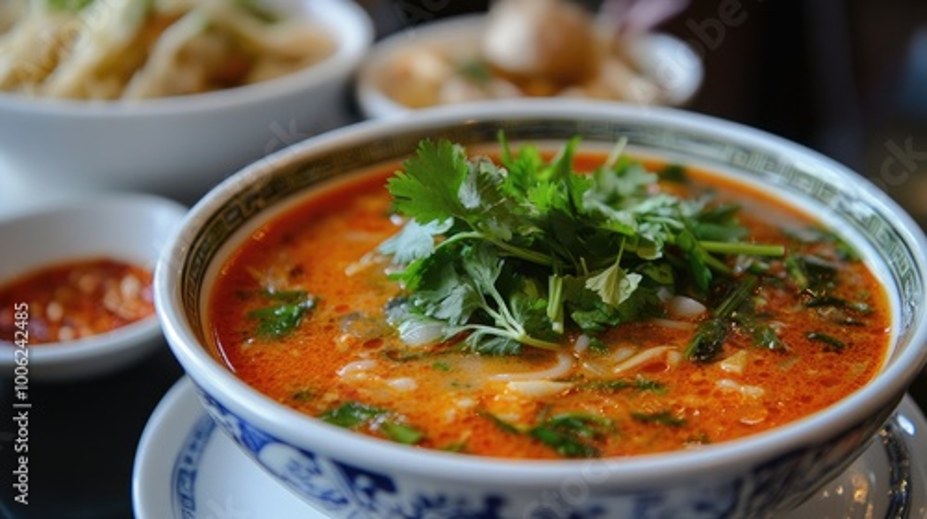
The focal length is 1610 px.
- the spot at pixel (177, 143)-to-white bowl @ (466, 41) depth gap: 5.2 inches.
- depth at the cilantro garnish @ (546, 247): 14.3 inches.
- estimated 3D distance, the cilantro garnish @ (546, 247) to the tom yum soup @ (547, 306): 0.7 inches.
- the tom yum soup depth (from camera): 13.8 inches.
